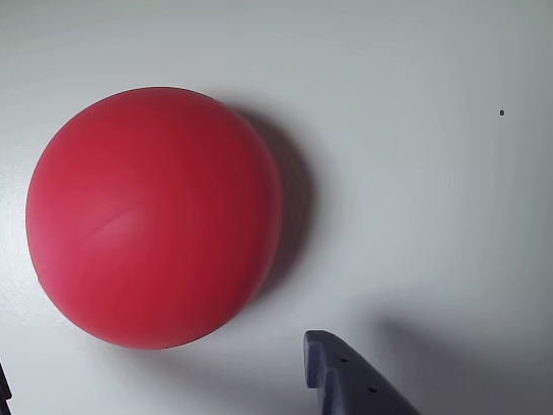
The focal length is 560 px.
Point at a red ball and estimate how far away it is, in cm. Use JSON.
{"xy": [155, 198], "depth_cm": 10.0}
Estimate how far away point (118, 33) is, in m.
0.151
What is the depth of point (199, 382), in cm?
15.4
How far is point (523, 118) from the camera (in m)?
0.150
